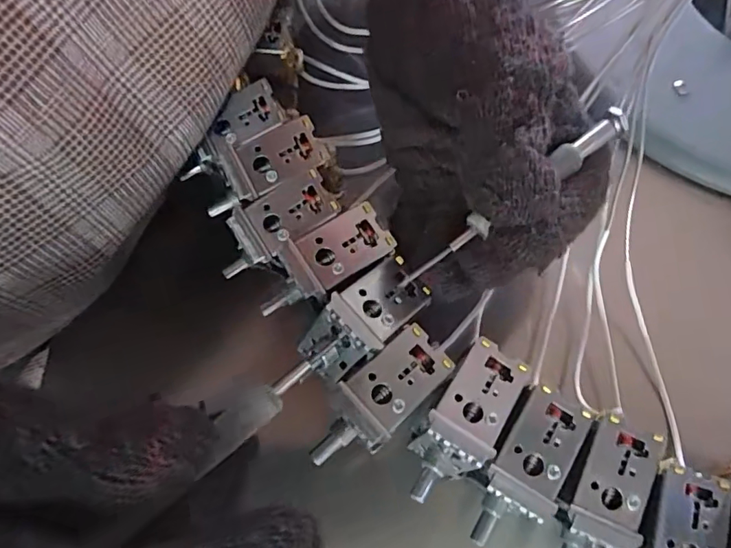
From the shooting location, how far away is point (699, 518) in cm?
14.0

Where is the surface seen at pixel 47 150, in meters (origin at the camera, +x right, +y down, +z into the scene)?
(-0.092, -0.036, 0.165)

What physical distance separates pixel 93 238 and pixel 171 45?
0.236ft

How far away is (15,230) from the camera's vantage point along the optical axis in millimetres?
174

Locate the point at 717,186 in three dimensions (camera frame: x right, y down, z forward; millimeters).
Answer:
(185, -46, 249)

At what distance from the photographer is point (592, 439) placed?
0.152m

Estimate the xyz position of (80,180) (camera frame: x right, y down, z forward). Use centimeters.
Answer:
(-8.9, -2.9, 17.8)

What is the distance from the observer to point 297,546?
117mm

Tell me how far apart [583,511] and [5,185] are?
0.648 ft

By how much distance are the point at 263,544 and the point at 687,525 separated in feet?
0.403

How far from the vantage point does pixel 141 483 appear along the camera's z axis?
121 millimetres

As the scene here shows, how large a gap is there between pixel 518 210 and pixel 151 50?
13.4cm

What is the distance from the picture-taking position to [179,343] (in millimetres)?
299

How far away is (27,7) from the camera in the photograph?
0.158m

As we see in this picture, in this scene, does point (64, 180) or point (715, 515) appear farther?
point (64, 180)

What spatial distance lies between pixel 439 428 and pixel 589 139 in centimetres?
11.6

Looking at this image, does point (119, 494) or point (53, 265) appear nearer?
point (119, 494)

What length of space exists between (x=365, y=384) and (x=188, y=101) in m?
0.120

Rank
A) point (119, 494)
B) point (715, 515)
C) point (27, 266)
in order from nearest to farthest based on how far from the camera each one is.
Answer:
point (119, 494) < point (715, 515) < point (27, 266)

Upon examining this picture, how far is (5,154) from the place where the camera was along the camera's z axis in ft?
0.522

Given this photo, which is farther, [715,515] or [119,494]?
[715,515]

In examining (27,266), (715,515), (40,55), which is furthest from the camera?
(27,266)

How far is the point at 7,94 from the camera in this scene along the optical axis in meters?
0.155
